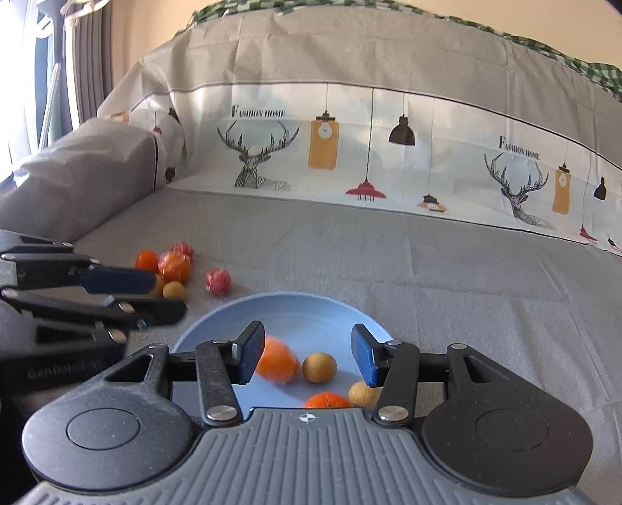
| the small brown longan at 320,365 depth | 22.4 cm |
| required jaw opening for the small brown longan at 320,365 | 2.9 cm |
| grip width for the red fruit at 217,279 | 2.9 cm |
